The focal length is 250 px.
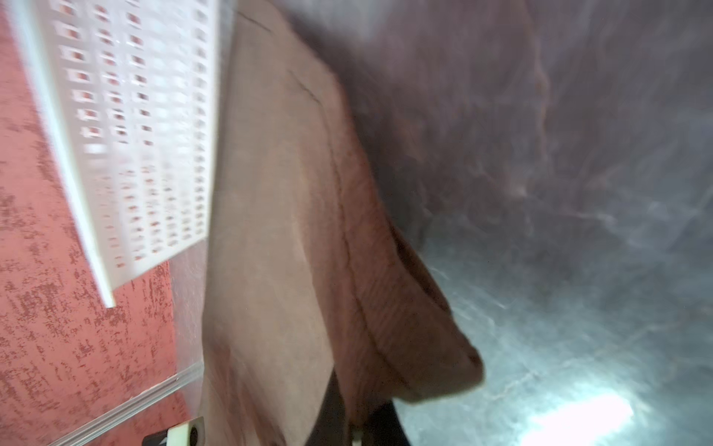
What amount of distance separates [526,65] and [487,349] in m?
0.097

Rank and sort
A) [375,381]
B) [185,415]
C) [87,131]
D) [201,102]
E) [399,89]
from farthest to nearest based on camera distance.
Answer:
[185,415] → [201,102] → [87,131] → [399,89] → [375,381]

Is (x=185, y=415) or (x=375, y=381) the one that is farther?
(x=185, y=415)

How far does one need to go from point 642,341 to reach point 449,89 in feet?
0.303

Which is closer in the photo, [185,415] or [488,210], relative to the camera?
[488,210]

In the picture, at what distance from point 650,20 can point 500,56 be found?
0.032m

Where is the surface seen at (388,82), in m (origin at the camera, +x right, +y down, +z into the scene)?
(0.016, -0.055, 0.110)

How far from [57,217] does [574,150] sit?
25.06 inches

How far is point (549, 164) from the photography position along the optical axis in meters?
0.078

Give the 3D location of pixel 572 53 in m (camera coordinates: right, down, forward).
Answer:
(0.062, -0.042, 0.070)

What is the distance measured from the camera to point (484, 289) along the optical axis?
98mm

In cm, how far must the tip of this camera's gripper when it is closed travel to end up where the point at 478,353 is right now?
5.1

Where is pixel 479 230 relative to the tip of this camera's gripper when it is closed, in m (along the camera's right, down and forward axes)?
(0.050, -0.046, 0.001)

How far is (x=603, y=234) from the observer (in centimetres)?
7.2

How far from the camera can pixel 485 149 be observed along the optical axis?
8.9 centimetres

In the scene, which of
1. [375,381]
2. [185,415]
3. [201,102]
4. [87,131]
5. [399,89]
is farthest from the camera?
[185,415]

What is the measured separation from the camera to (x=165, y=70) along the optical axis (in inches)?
6.83

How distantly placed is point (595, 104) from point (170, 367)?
3.727ft

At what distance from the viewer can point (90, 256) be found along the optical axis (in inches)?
7.37

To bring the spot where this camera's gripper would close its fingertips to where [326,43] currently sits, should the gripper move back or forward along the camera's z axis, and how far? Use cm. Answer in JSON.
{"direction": "forward", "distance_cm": 3.4}

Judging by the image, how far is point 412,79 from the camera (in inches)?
4.04

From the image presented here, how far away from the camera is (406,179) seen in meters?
0.113

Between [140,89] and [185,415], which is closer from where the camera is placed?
[140,89]

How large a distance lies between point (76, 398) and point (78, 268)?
441 mm

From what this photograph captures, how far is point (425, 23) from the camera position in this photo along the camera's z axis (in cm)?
9.5

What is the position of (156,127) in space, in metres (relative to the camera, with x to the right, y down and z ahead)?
(-0.145, -0.062, 0.187)

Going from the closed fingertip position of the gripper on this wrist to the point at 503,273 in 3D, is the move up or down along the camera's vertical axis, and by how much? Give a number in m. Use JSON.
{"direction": "up", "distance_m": 0.031}
